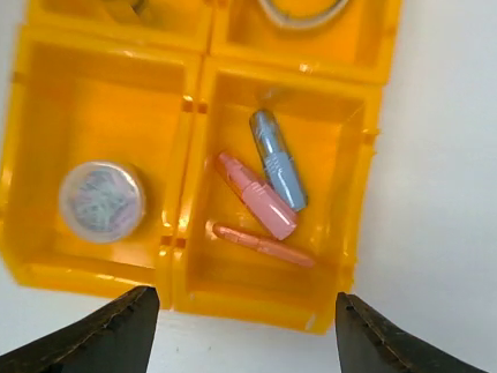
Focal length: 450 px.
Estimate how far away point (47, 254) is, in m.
0.348
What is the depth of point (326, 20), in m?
0.357
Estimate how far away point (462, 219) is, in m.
0.381
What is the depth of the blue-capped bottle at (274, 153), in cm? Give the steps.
True size ~ 8.4 cm
Opposite edges: (258, 111), (295, 210)
Size in the image = sqrt((295 - 258)**2 + (210 - 111)**2) = 106 px
Depth = focal length * true size / size in the image = 450 * 8.4 / 106 = 35.7 cm
